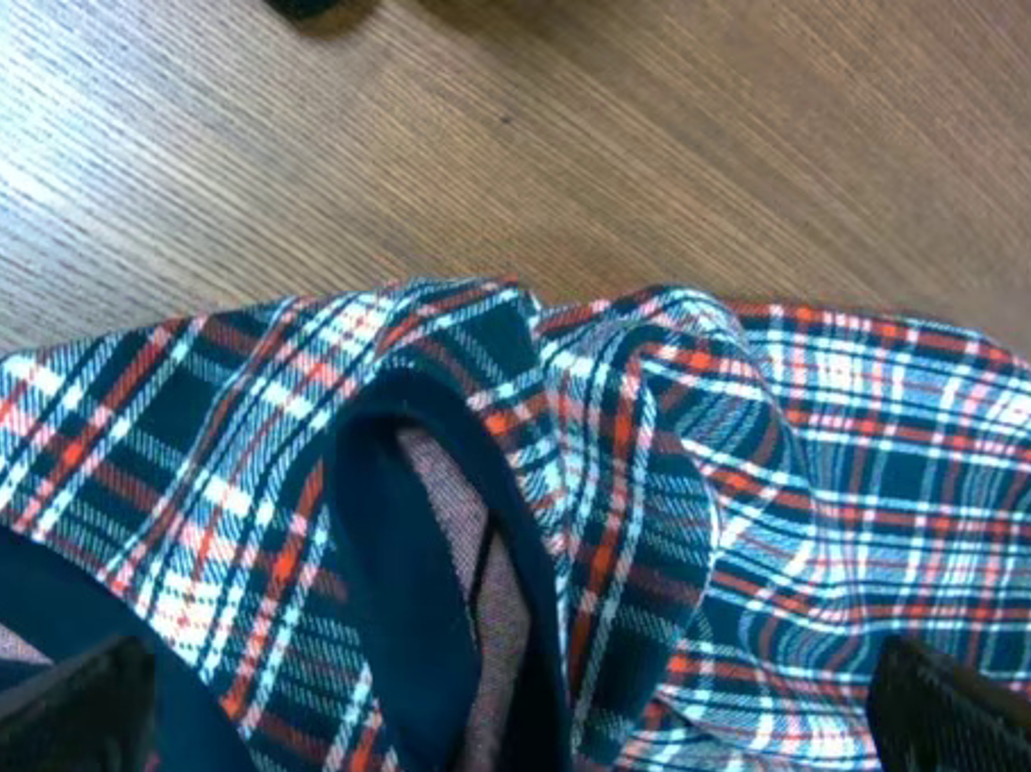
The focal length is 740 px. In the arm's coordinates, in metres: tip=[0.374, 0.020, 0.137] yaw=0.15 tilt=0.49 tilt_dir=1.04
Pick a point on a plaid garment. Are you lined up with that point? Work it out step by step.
Plaid garment: pixel (979, 546)
Going straight down, the gripper lands at: (407, 532)
Offset right in the picture ≈ 0.264 m
Offset up in the picture ≈ -0.041 m
Picture right, in the arm's axes = (cos(yaw), sin(yaw)) = (cos(0.15), sin(0.15)) = (0.989, 0.149)
Picture up, in the arm's axes = (-sin(yaw), cos(yaw)) = (-0.149, 0.989)
Move = offset right · picture right + offset up · picture up = 0.264 · (0.989, 0.149) + (-0.041) · (-0.149, 0.989) = (0.267, -0.001) m
Target = tip + move = (0.374, 0.020) + (0.267, -0.001) = (0.641, 0.019) m
Distance to move = √(0.267² + (-0.001)²) = 0.267 m
Lined up (within 0.02 m)? 0.267 ≥ 0.02, so no
